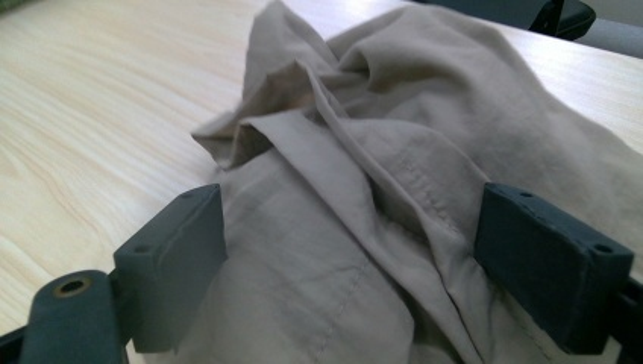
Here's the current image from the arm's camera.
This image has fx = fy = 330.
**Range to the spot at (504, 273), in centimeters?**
approx. 9.1 centimeters

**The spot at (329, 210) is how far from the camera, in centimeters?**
approx. 13.4 centimeters

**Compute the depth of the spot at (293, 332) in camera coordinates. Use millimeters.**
approx. 105 millimeters

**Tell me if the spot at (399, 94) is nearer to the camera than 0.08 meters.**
no

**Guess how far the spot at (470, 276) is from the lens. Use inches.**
approx. 4.4 inches

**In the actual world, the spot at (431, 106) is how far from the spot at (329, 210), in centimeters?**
approx. 7.9 centimeters

